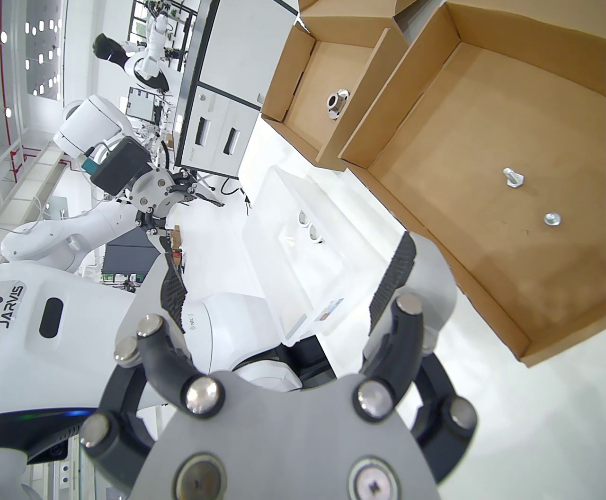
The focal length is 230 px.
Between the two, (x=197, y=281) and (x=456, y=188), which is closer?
(x=456, y=188)

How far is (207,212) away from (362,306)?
130.38 inches

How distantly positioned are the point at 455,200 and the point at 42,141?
794.8 cm

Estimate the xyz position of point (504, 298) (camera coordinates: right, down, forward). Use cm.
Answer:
(22.4, 5.8, 22.1)

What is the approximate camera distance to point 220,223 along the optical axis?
2.92 metres

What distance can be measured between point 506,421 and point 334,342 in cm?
25.6

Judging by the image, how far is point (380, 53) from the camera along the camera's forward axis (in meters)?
0.30

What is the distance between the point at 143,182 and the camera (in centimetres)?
34.0

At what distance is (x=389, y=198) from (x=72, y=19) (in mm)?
6919

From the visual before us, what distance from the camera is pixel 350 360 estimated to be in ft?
1.26

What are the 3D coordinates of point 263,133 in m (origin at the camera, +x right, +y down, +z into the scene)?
(-0.091, -0.345, 0.713)

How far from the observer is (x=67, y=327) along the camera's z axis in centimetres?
33.3

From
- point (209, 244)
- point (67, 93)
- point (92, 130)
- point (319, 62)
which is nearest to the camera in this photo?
point (92, 130)

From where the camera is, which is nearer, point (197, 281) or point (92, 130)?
point (92, 130)

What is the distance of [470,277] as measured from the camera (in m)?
0.24

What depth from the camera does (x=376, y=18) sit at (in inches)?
12.17

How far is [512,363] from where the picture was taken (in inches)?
8.38
